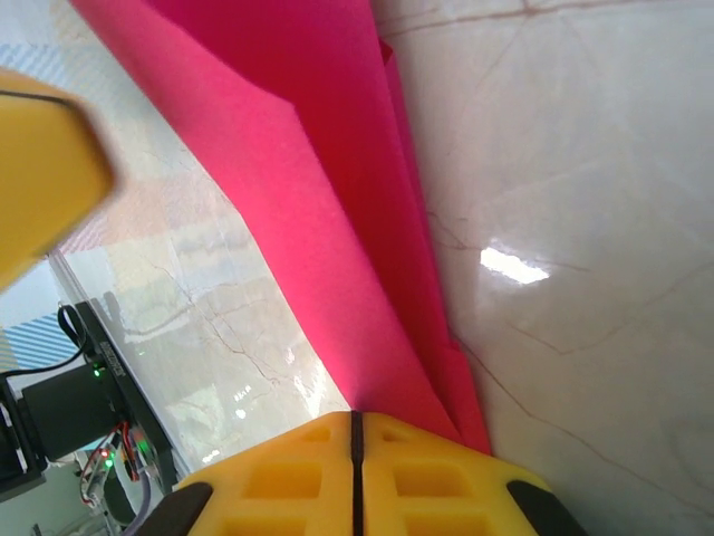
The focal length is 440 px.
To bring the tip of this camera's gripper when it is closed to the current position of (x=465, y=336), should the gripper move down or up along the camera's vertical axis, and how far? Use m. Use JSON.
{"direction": "up", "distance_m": 0.025}

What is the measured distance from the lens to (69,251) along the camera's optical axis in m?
0.40

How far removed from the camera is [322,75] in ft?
0.21

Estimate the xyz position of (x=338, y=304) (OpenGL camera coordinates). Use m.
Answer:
(-0.002, -0.007, -0.083)

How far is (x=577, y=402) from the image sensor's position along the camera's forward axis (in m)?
0.06

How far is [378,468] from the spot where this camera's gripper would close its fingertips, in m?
0.03

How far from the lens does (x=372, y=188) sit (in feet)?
0.22

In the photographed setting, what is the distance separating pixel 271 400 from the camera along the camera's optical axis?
0.14 m

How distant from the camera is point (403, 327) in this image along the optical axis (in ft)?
0.24

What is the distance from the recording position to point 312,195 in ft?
0.24

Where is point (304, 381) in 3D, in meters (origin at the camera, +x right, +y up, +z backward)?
(-0.012, -0.029, -0.114)

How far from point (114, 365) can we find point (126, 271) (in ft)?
0.52

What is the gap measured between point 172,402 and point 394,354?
21.7cm

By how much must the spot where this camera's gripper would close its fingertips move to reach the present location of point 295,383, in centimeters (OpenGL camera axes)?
(-1.7, 0.4, -2.5)

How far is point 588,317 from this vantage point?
0.169ft

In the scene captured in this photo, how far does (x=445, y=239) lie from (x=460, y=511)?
37mm

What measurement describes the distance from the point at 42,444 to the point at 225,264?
0.983 ft

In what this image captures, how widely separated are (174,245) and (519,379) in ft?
0.44

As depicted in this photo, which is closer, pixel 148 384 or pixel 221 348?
pixel 221 348

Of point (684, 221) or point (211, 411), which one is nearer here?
point (684, 221)

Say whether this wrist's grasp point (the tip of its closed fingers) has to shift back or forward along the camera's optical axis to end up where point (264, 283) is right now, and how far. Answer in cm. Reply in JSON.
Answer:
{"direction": "forward", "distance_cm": 2.1}

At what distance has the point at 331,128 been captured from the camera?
0.07 metres

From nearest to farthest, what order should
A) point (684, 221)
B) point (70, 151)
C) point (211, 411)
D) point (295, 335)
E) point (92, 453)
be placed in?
point (684, 221) < point (70, 151) < point (295, 335) < point (211, 411) < point (92, 453)

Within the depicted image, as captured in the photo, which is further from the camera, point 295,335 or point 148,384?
point 148,384

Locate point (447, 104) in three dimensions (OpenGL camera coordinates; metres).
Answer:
(0.013, 0.022, -0.057)

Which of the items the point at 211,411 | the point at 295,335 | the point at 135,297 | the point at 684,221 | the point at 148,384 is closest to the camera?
the point at 684,221

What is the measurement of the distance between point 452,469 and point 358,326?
2.8 centimetres
